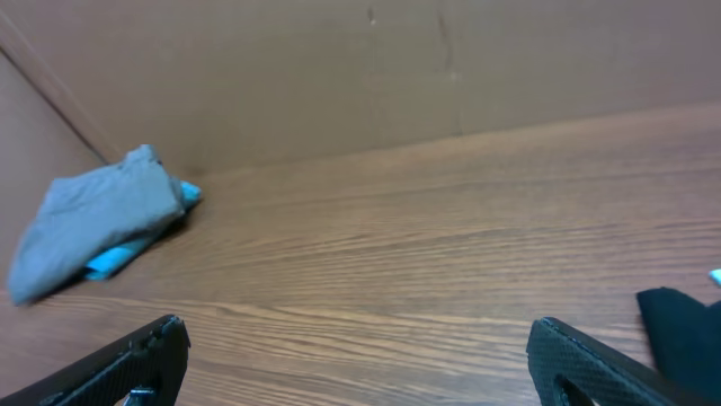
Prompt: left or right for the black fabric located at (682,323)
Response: right

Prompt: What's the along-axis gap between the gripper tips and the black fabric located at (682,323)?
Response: about 114 mm

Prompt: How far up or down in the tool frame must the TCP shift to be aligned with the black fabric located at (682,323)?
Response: down: 101 mm

